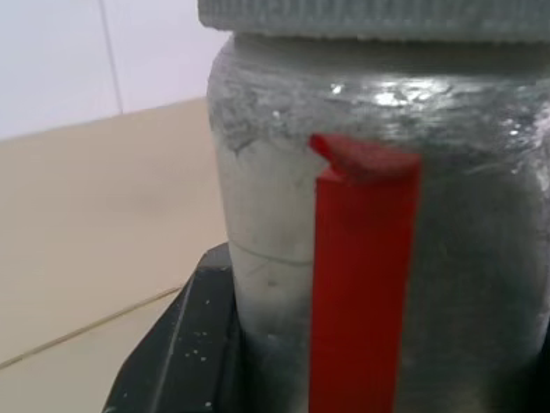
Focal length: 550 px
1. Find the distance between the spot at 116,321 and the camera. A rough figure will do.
That's 26 centimeters.
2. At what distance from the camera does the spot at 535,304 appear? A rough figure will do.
Depth: 6 centimeters.
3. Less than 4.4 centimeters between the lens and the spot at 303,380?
No.
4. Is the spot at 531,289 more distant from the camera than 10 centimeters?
No.
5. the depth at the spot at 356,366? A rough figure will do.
About 6 centimeters from the camera.
